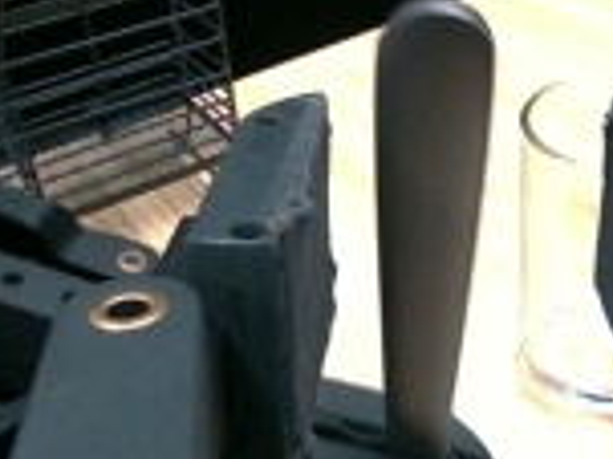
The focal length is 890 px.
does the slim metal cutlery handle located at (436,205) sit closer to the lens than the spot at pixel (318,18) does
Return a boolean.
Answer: true
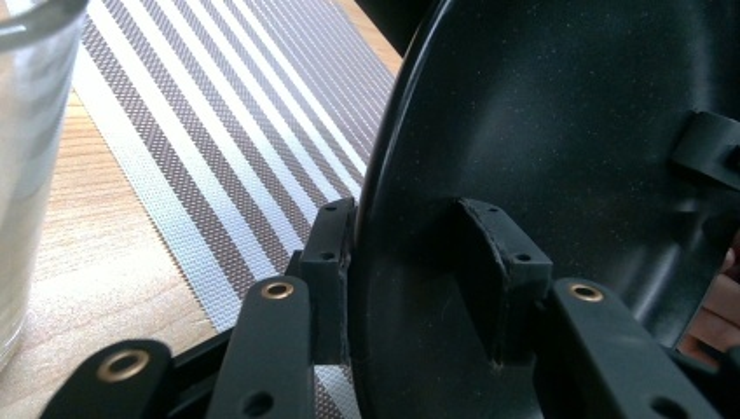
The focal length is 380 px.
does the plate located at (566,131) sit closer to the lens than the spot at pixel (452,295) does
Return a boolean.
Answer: false
